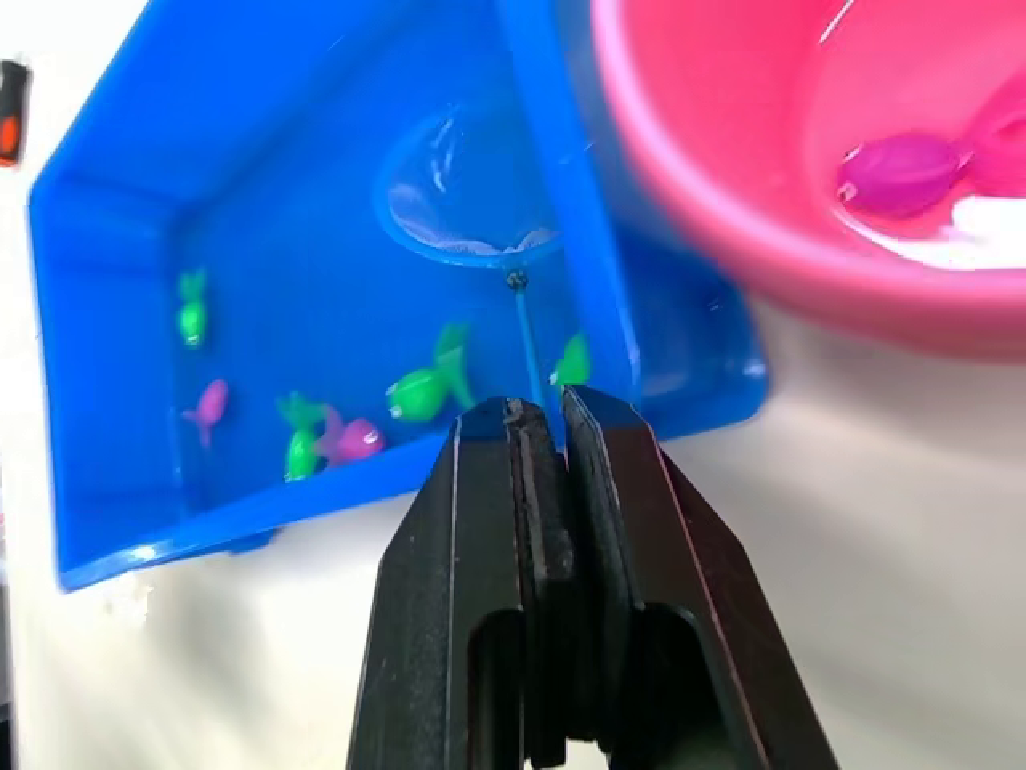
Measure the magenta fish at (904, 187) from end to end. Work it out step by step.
True size ~ 1.7 cm
Opposite edges: (904, 135), (904, 218)
Apparent size = 218 - 135 = 83 px
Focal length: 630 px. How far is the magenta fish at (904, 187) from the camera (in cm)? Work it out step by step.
Depth = focal length * true size / apparent size = 630 * 1.7 / 83 = 12.9 cm
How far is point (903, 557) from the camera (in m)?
0.14
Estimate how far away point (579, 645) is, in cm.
6.2
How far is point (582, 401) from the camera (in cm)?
8.5
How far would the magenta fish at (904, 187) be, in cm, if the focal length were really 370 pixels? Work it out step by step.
Depth = focal length * true size / apparent size = 370 * 1.7 / 83 = 7.6 cm
